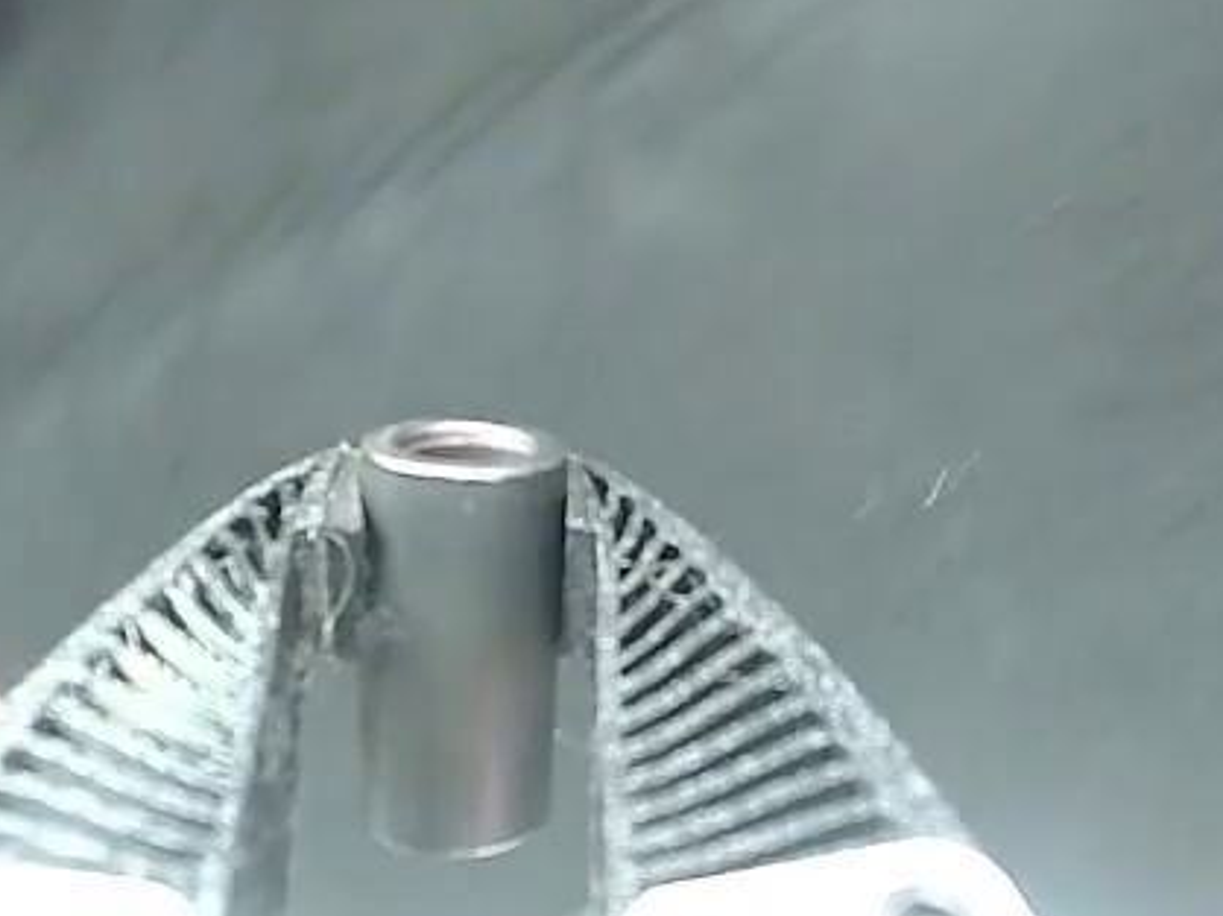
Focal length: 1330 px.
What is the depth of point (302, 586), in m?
0.12
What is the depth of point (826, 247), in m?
0.25
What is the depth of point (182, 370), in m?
0.28
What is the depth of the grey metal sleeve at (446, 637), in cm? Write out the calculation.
Actual span ≈ 1.8 cm
Edges: (373, 636), (563, 639)
Apparent span = sqrt((563 - 373)^2 + (639 - 636)^2) = 190 px
Depth = focal length * actual span / apparent span = 1330 * 1.8 / 190 = 12.6 cm
